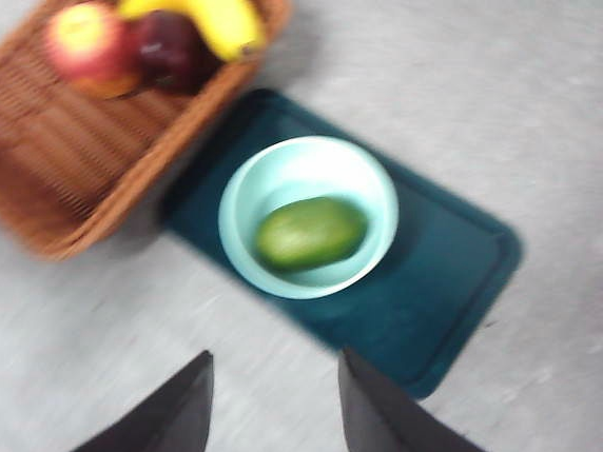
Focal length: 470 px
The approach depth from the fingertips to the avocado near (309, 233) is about 21.3 cm.
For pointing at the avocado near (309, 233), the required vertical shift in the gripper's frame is down.
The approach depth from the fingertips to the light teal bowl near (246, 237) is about 23.6 cm.
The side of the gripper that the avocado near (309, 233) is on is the right.
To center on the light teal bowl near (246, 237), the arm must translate left.
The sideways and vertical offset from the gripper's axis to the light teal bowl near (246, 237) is 2.2 cm to the left and 4.8 cm down.
